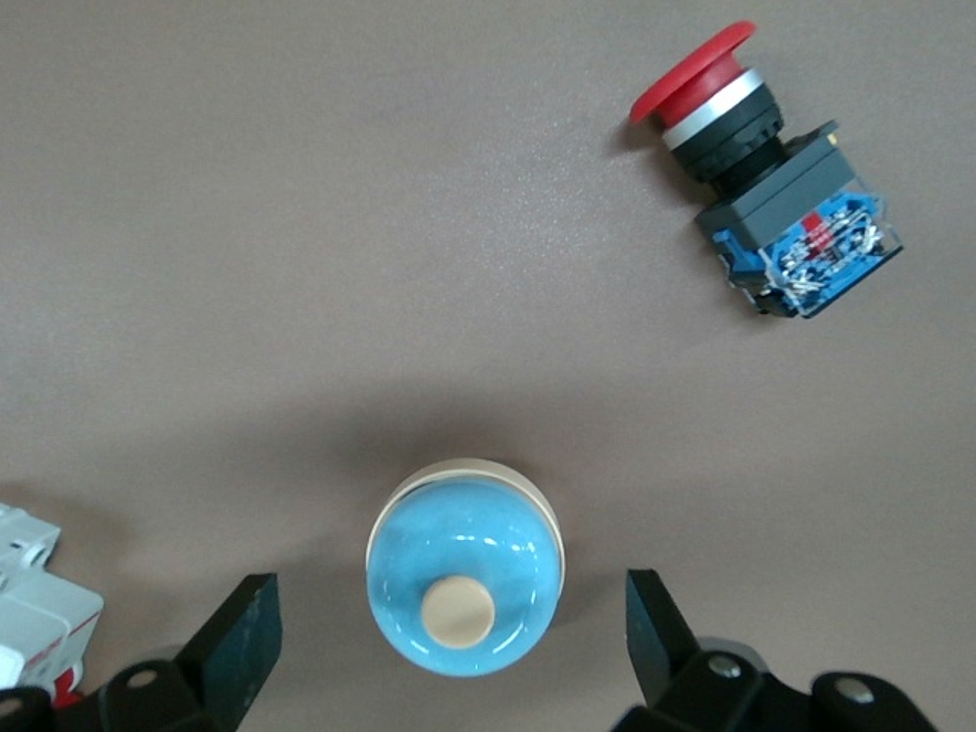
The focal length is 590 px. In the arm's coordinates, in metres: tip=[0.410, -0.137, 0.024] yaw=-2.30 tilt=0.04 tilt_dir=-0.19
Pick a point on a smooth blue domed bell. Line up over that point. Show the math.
Smooth blue domed bell: pixel (465, 584)
Spot straight below the gripper: (452, 583)
Gap right in the image ≈ 0.004 m
Gap up in the image ≈ 0.003 m
Image right, in the arm's axes = (cos(yaw), sin(yaw)) = (cos(-2.30), sin(-2.30)) = (-0.666, -0.746)
Image up, in the arm's axes = (-sin(yaw), cos(yaw)) = (0.746, -0.666)
Move = gap right × image right + gap up × image up = 0.004 × (-0.666, -0.746) + 0.003 × (0.746, -0.666) = (0.000, -0.005) m
Target = tip + move = (0.410, -0.137) + (0.000, -0.005) = (0.410, -0.142) m
Distance to move = √(0.000² + (-0.005)²) = 0.005 m
Lined up before the move (within 0.02 m)? 0.005 < 0.02, so yes
